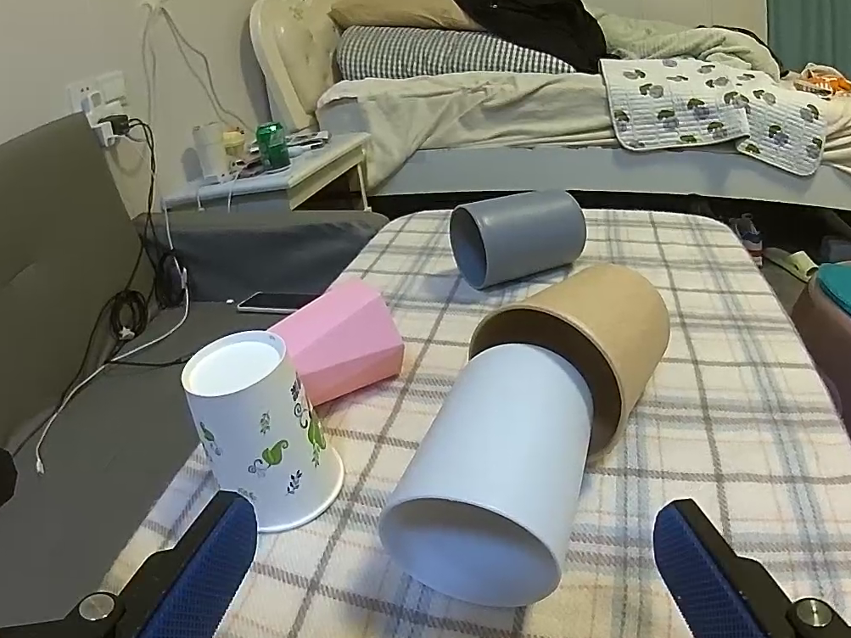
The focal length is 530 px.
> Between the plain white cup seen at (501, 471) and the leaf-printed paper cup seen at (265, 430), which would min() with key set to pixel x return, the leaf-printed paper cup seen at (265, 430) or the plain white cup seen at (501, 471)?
The leaf-printed paper cup
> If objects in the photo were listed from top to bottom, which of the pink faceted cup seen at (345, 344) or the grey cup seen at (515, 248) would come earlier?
The grey cup
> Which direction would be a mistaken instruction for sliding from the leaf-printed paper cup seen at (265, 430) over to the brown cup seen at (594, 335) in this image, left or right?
Left
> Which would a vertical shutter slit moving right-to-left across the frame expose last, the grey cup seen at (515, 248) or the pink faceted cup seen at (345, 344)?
The pink faceted cup
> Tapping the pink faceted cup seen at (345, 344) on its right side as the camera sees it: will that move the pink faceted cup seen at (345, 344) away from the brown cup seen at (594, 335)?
Yes
